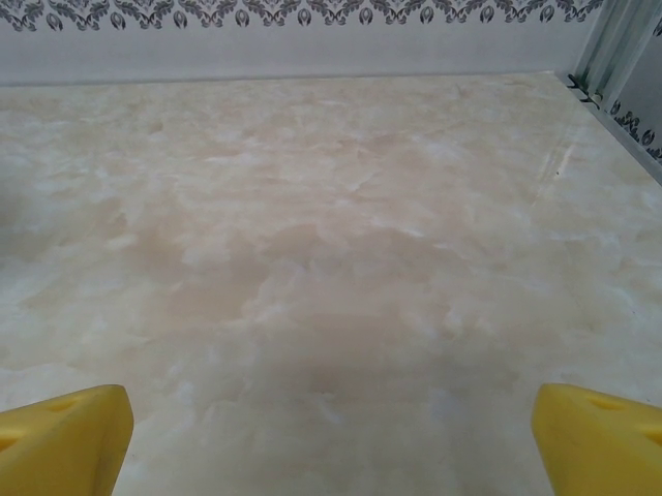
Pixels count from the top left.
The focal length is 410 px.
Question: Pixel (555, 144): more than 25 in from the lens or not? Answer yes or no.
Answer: No.

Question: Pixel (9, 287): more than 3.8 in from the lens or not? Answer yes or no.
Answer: Yes.

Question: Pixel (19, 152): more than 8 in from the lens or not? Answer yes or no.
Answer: Yes.

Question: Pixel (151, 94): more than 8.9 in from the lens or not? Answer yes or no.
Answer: Yes.

